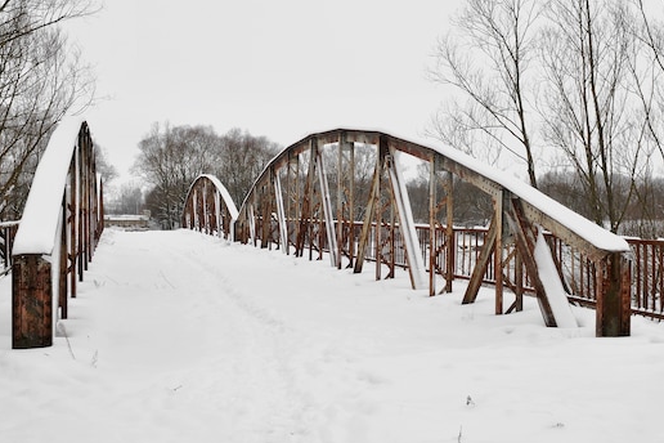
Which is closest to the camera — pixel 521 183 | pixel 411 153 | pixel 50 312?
pixel 50 312

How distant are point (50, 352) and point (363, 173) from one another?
157 ft

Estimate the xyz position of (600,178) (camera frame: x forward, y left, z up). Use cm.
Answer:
(1589, -804, 129)

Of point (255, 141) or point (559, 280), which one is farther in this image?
point (255, 141)

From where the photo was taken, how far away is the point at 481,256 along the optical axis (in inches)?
261

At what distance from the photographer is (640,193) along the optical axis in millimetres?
16352

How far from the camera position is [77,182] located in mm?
9134

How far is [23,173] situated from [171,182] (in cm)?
4210

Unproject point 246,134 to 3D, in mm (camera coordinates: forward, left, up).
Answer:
(71526, 11147, 11373)

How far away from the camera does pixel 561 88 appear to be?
15307mm

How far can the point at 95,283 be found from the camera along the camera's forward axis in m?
9.05

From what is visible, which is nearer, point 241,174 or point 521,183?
point 521,183

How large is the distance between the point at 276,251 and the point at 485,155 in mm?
9115

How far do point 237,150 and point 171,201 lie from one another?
929cm

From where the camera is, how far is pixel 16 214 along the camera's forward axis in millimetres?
20202

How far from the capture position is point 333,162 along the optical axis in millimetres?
59590

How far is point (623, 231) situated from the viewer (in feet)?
56.9

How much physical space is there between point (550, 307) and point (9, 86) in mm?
13523

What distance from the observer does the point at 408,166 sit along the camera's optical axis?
54859mm

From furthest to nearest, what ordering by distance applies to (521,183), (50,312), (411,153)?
(411,153) > (521,183) > (50,312)

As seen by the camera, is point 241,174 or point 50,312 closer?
point 50,312

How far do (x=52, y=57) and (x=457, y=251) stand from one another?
43.1 ft

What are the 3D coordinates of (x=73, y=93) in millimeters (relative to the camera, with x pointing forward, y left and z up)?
(16515, 7665, 3813)
